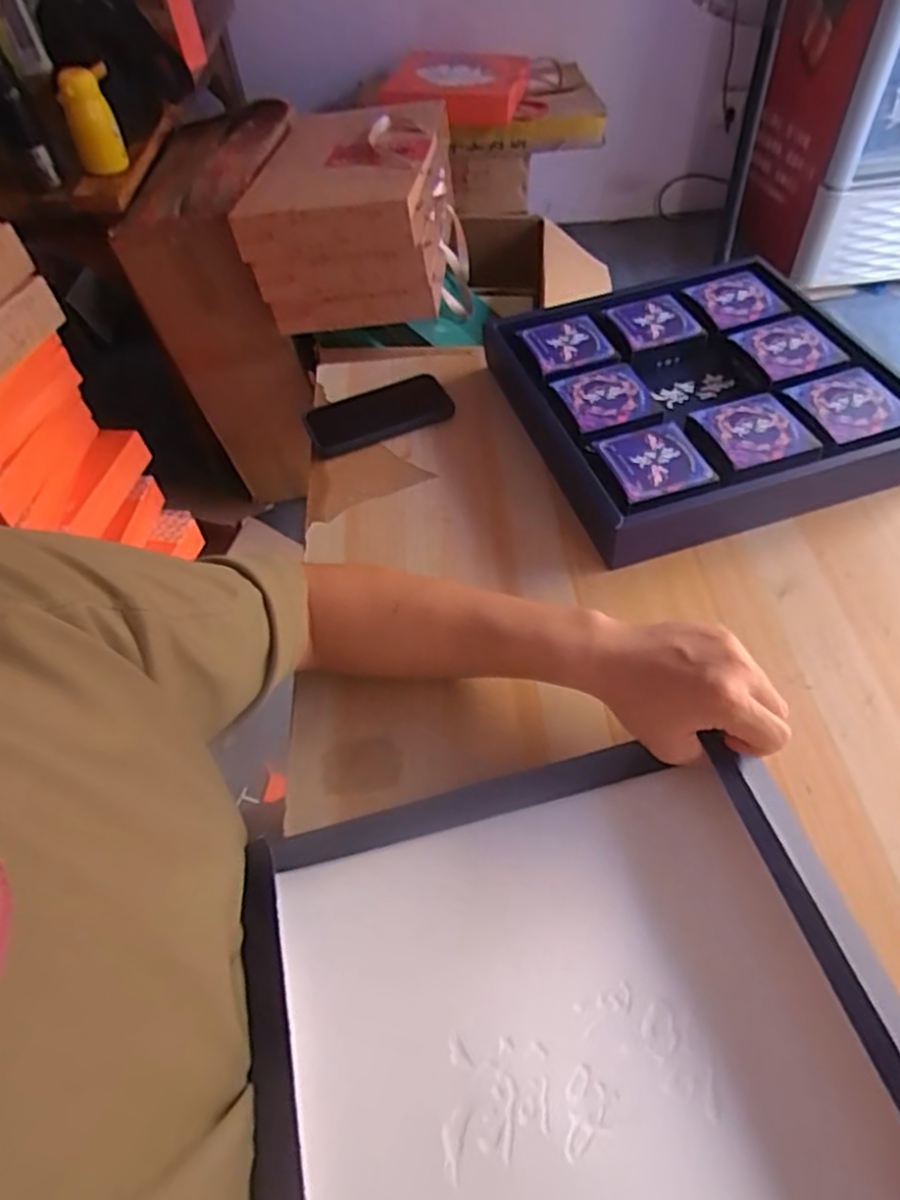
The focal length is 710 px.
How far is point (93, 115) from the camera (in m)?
1.148
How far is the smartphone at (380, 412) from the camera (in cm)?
77.4
